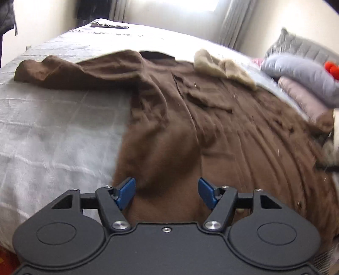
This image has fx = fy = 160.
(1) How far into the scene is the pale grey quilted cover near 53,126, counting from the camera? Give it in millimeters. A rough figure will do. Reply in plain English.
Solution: 203 millimetres from the camera.
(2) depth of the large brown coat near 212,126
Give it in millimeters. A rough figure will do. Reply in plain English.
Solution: Roughly 265 millimetres from the viewpoint.
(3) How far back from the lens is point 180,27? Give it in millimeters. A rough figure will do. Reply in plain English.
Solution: Approximately 2018 millimetres.
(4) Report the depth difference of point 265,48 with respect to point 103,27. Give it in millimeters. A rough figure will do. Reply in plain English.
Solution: Roughly 732 millimetres farther from the camera.
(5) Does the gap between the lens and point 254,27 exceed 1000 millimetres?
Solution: yes
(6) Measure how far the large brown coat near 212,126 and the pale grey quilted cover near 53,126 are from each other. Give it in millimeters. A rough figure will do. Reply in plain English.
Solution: I'd say 267 millimetres.
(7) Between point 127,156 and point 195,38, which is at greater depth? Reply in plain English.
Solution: Point 195,38, it's more distant.
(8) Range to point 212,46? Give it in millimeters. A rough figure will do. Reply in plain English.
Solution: I'd say 1139 millimetres.
